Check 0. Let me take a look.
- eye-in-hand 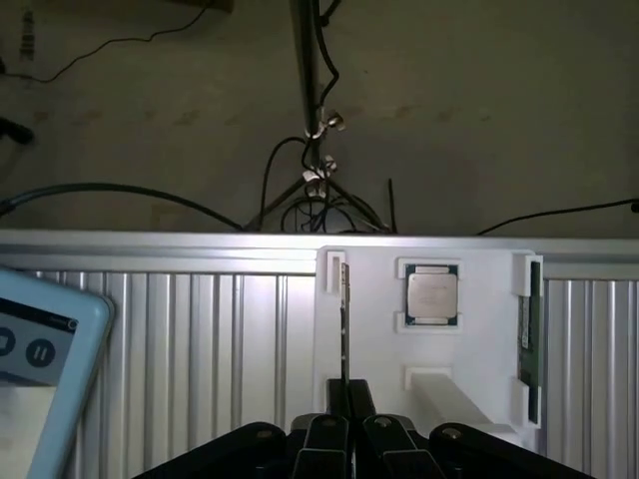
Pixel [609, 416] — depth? 35.4 cm
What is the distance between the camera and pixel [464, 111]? 123.0 cm
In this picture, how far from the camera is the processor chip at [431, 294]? 33.5 cm
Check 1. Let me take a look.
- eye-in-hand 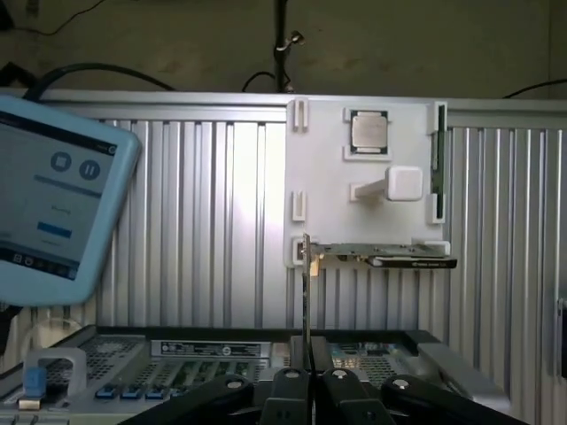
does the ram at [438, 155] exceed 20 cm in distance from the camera yes
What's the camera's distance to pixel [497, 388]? 28.2 cm
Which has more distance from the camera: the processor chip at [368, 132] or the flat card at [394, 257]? the processor chip
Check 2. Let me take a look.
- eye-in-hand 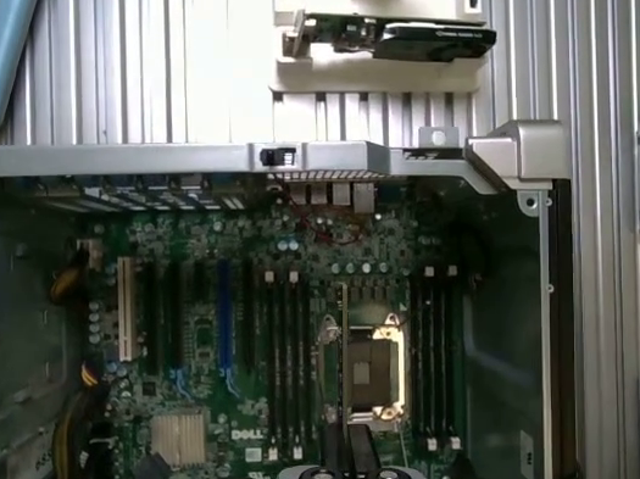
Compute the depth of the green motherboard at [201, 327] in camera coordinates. 40.9 cm
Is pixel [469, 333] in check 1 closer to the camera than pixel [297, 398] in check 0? no
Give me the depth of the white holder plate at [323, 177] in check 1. 43.0 cm
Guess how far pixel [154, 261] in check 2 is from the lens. 40.8 cm
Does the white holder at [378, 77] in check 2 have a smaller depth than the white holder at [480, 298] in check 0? no
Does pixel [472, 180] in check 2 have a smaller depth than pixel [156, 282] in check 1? yes
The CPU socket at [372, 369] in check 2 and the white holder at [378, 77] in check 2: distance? 26.3 cm
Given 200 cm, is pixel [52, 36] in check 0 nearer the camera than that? yes
